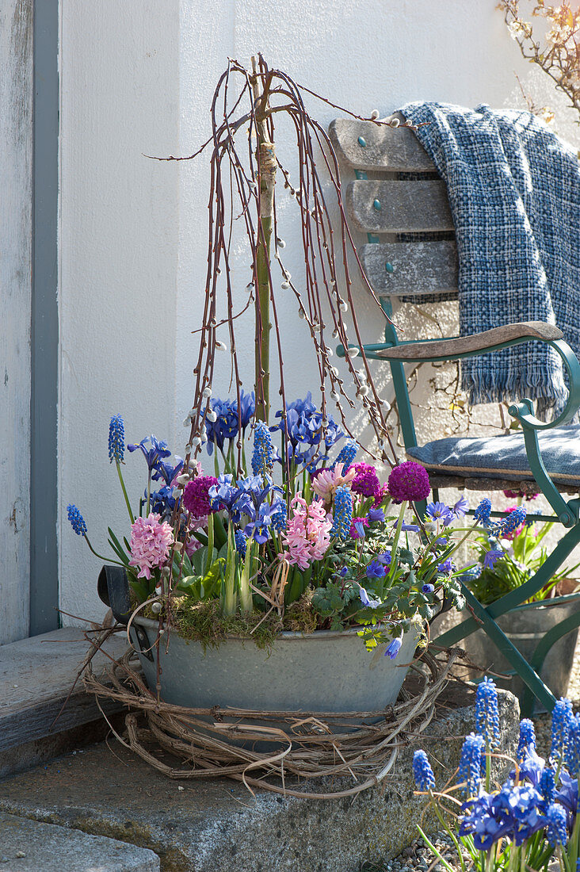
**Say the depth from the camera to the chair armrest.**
about 2.43 m

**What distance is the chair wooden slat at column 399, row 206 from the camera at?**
about 2.96 m

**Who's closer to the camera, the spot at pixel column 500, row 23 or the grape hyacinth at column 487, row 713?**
the grape hyacinth at column 487, row 713

